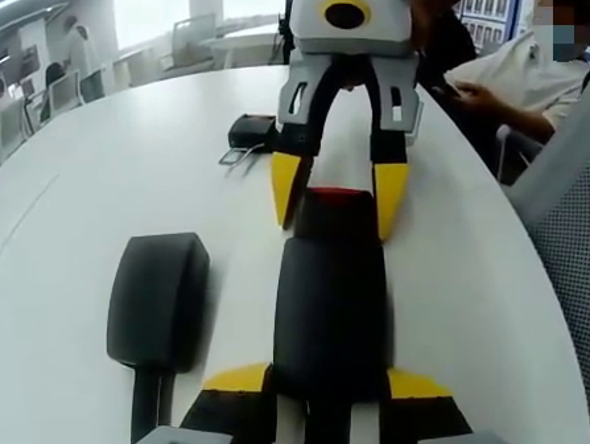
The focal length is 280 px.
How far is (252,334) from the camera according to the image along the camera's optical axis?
0.136 metres

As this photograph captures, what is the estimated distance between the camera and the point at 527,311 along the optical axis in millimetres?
128

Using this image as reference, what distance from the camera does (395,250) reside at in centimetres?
17.4

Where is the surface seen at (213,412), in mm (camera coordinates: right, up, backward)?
(-27, -58, -69)

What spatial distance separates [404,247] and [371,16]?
155mm

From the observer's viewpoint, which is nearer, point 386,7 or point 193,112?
point 386,7

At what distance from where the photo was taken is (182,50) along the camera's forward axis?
274.6cm

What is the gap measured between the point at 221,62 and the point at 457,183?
7.639 ft

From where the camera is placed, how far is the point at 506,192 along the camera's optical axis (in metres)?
0.223

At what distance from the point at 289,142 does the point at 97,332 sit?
0.179 metres

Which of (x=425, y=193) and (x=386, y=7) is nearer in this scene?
(x=386, y=7)

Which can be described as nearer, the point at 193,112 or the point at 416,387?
the point at 416,387

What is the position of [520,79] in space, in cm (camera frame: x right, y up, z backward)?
(72.6, 49.5, -61.7)

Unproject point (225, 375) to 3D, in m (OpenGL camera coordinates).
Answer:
(-0.028, -0.057, -0.093)

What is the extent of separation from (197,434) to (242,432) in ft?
0.042

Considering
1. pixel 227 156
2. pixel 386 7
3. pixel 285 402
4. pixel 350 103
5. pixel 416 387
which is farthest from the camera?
pixel 350 103

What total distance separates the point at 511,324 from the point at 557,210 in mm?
123

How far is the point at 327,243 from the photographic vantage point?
132 millimetres

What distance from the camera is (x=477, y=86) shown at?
517 mm

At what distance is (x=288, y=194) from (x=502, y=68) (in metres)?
0.995

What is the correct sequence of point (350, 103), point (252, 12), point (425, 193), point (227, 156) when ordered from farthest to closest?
1. point (252, 12)
2. point (350, 103)
3. point (227, 156)
4. point (425, 193)

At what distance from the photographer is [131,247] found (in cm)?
14.2

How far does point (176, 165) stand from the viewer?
0.882 ft
